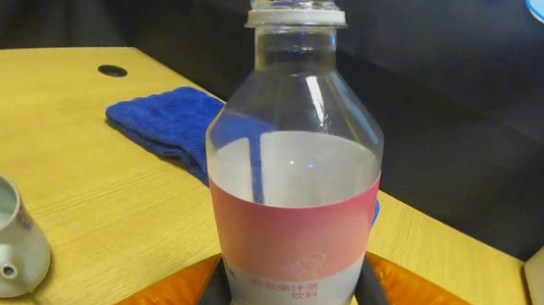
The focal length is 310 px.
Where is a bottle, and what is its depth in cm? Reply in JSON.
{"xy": [295, 140], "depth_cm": 8.8}
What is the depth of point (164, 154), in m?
0.328
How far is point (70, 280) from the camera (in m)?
0.146
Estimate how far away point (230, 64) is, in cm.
54.5
